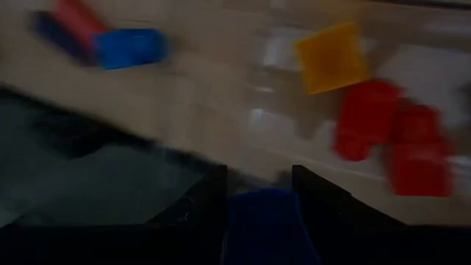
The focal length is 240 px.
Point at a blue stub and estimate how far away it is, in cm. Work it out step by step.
Location: (129, 47)
Edges: (97, 52), (165, 40)
Apparent size = sqrt((165 - 97)^2 + (52 - 40)^2) = 69 px
Physical size ≈ 6.4 cm
Distance = focal length * physical size / apparent size = 240 * 6.4 / 69 = 22.3 cm
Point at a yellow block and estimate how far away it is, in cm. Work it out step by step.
Location: (333, 58)
Edges: (325, 29), (340, 87)
Apparent size = sqrt((340 - 325)^2 + (87 - 29)^2) = 60 px
Physical size ≈ 3.2 cm
Distance = focal length * physical size / apparent size = 240 * 3.2 / 60 = 12.8 cm
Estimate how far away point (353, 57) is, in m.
0.128
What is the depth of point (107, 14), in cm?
24.1
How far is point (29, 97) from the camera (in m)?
0.335
